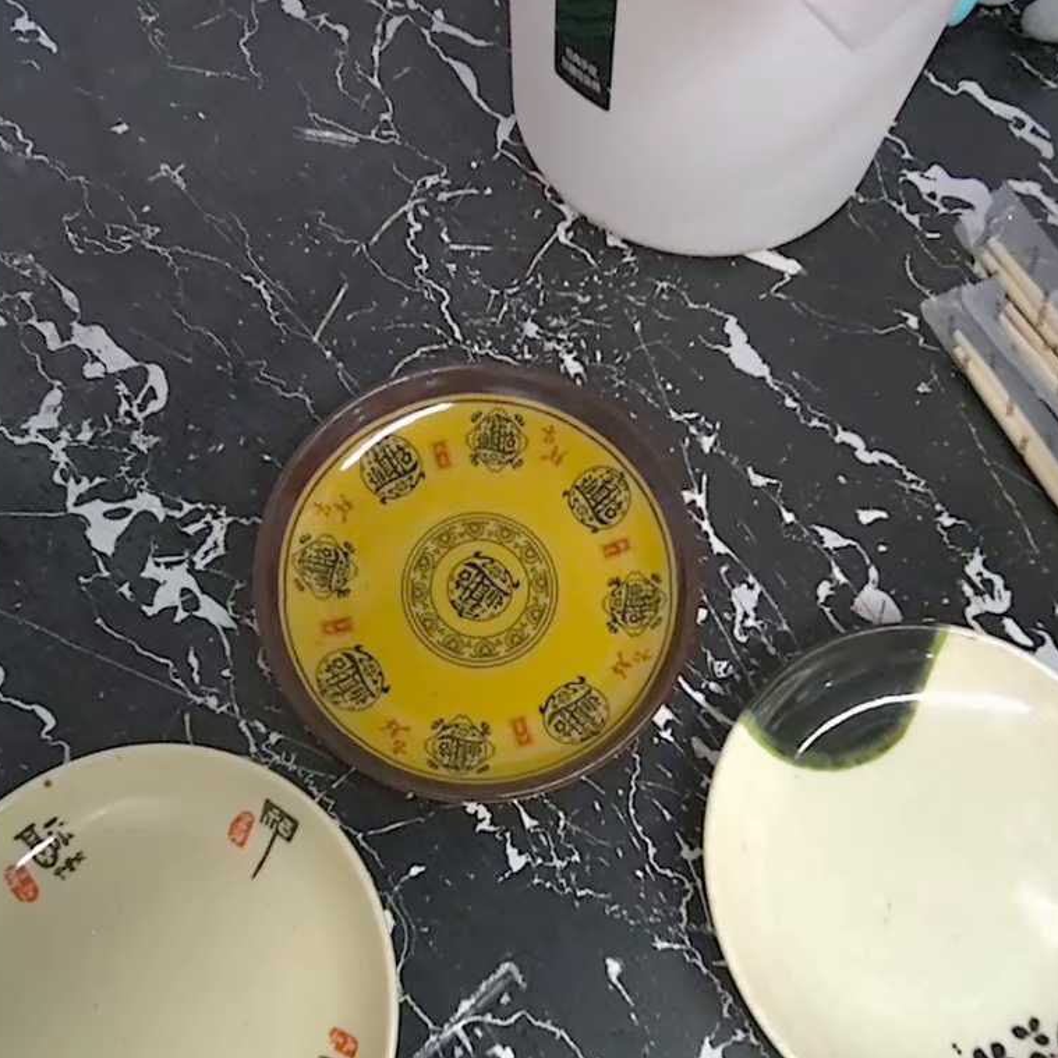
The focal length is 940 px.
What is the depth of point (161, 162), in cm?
38.6
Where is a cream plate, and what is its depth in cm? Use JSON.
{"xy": [147, 940], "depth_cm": 27.9}
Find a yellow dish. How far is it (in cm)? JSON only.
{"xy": [481, 573], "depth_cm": 32.4}
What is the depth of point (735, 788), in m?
0.294
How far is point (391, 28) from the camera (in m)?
0.418
